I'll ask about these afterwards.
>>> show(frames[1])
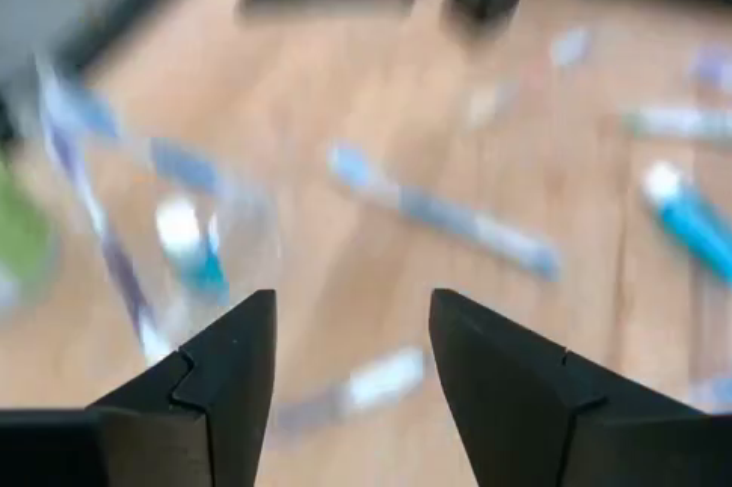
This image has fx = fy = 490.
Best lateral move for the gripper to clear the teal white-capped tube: left.
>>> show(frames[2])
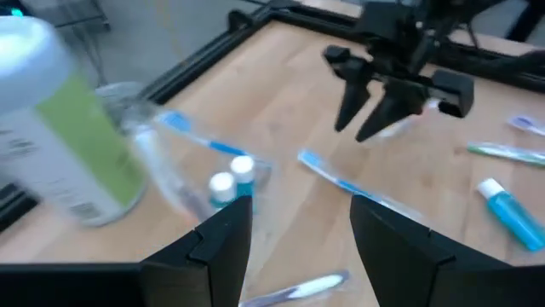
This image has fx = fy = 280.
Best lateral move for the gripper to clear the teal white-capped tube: left.
